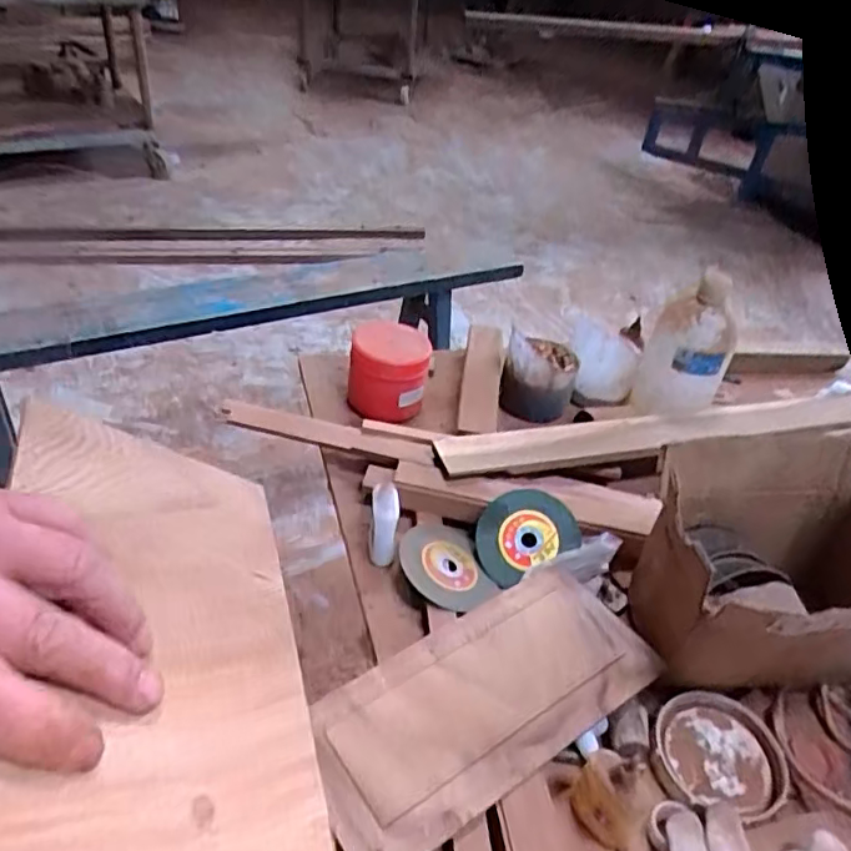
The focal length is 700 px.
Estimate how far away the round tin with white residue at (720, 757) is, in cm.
57.1
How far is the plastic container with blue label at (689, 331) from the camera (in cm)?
86.6
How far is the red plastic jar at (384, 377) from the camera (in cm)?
86.4
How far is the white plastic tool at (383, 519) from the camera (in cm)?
68.5
